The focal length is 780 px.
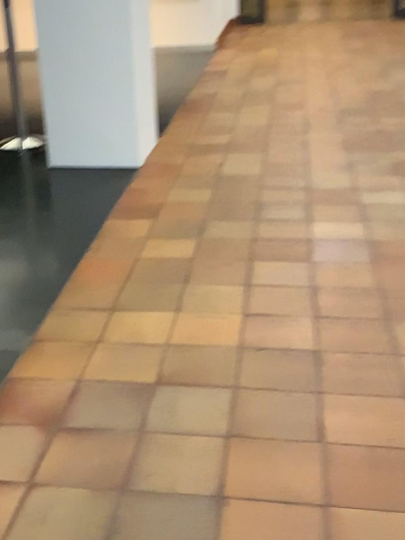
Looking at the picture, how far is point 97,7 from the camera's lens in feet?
14.2

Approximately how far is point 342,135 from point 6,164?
2100 millimetres

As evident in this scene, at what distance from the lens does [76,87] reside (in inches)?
179

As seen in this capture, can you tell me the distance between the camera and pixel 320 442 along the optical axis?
7.00 feet

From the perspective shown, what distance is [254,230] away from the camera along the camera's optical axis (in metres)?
3.54

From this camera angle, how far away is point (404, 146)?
15.3 feet

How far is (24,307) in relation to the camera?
9.60 feet

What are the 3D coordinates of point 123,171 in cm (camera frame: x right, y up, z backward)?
(-46, 57, -446)

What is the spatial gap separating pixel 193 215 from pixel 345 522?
2102 millimetres

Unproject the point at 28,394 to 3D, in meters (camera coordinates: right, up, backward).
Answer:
(-0.53, -0.38, -2.38)

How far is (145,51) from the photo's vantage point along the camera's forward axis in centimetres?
453

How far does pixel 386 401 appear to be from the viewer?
2.30 m

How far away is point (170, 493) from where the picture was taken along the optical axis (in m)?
1.96

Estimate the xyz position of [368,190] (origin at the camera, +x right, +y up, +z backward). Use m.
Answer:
(0.83, 0.41, -3.97)

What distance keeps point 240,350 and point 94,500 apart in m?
0.82

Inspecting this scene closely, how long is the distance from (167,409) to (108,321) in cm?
59

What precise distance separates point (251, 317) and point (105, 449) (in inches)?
33.6
